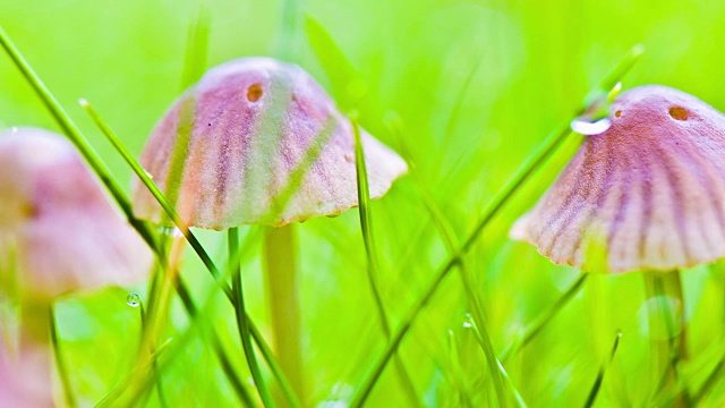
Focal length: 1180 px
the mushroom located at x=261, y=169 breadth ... 0.7 inches.
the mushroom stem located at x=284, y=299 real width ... 0.1 inches.
